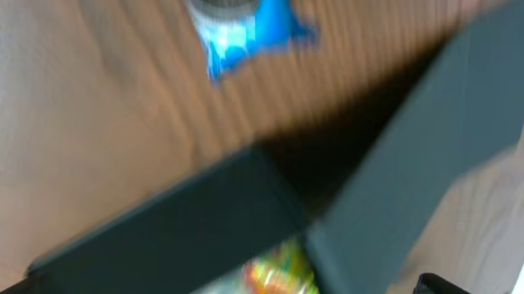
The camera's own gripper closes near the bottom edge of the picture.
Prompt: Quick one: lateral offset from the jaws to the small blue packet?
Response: right by 0.5 centimetres

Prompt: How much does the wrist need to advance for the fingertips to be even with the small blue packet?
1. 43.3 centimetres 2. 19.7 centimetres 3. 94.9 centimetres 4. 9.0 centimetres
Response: 4.

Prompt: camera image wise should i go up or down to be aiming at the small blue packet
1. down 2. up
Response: 2.

